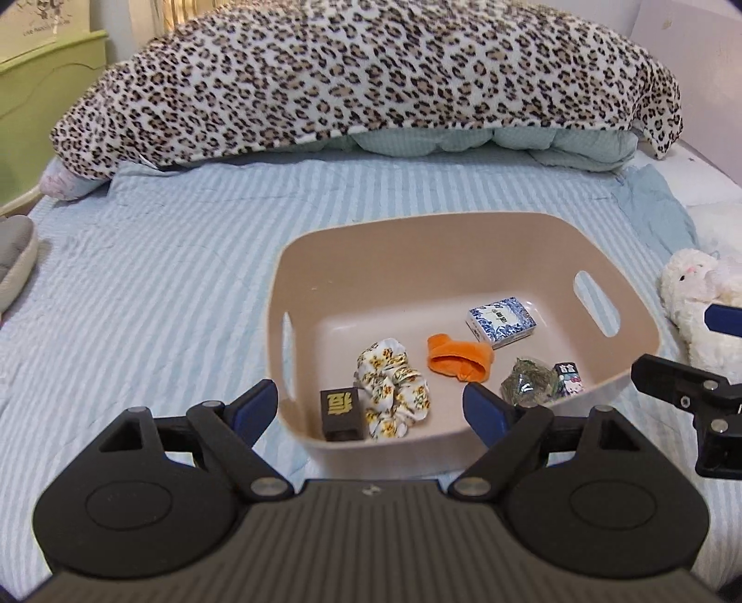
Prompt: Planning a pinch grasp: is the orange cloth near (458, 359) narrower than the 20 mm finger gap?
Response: No

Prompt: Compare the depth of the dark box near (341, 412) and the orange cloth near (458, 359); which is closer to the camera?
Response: I'd say the dark box.

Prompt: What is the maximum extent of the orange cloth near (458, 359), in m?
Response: 0.062 m, roughly.

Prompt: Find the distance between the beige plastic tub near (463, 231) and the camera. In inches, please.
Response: It's about 12.9 in away.

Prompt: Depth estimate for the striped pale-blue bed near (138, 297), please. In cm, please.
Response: Maybe 38.5 cm.

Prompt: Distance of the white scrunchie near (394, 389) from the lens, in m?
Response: Roughly 0.285 m from the viewpoint.

